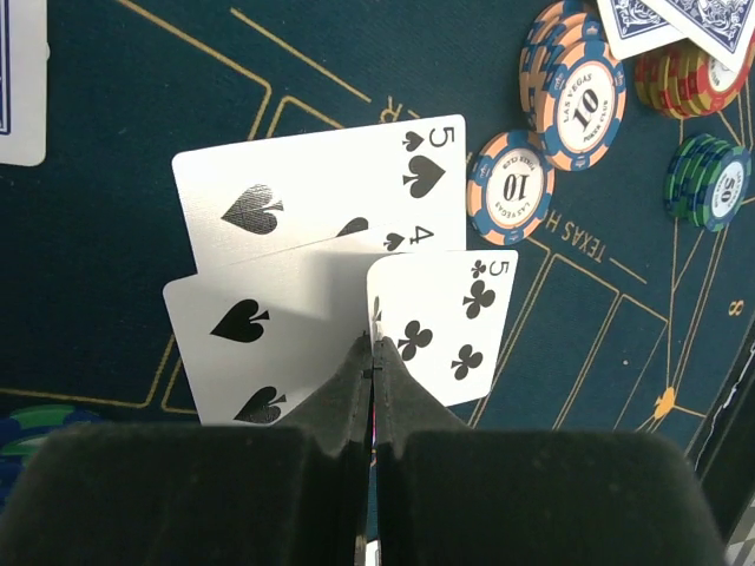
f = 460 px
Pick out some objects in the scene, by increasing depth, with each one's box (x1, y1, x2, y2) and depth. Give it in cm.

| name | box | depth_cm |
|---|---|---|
| blue-backed playing card | [0, 0, 47, 166] | 8.6 |
| green poker chip | [0, 434, 47, 465] | 10.3 |
| green poker chip | [9, 404, 77, 429] | 10.8 |
| orange and blue poker chip | [536, 40, 626, 171] | 14.0 |
| blue-backed playing card | [598, 0, 683, 59] | 14.6 |
| orange and blue poker chip | [467, 130, 554, 245] | 15.9 |
| green poker chip | [690, 146, 751, 232] | 21.2 |

